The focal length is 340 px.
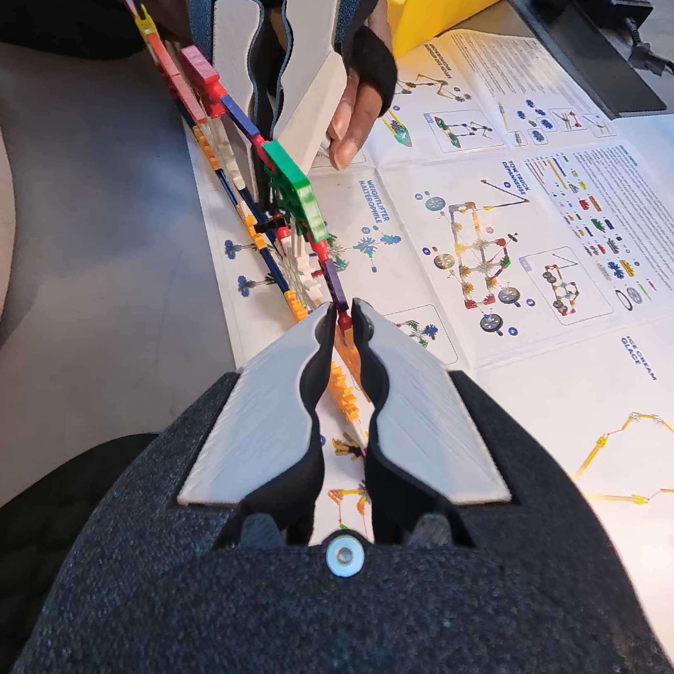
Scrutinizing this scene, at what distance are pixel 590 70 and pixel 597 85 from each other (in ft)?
0.091

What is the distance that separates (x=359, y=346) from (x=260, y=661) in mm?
93

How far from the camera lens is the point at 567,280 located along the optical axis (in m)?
0.262

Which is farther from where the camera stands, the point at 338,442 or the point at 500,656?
the point at 338,442

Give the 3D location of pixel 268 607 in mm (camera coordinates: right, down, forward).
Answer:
(-9, 37, 46)

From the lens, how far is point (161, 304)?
0.214m

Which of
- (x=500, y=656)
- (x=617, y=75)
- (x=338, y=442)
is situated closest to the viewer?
(x=500, y=656)

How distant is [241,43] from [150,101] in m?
0.179

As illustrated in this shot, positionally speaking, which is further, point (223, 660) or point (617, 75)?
point (617, 75)

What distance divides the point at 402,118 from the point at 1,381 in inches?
14.05

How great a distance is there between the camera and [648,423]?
220mm

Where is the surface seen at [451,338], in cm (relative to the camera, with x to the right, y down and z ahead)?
(8.0, 0.1, 23.0)

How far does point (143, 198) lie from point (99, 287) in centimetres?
7.4

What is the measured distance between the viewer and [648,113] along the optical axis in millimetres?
383

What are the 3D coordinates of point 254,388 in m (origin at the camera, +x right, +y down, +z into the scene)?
(-0.022, 0.014, 0.090)

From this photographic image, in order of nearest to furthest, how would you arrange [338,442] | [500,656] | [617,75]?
[500,656]
[338,442]
[617,75]

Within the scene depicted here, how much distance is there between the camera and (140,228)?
0.765ft

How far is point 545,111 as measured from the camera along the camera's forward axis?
13.75 inches

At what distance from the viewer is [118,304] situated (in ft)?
0.689

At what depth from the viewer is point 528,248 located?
0.890 feet

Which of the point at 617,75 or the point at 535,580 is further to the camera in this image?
the point at 617,75

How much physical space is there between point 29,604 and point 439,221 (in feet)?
1.035

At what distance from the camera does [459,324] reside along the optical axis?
0.773 feet
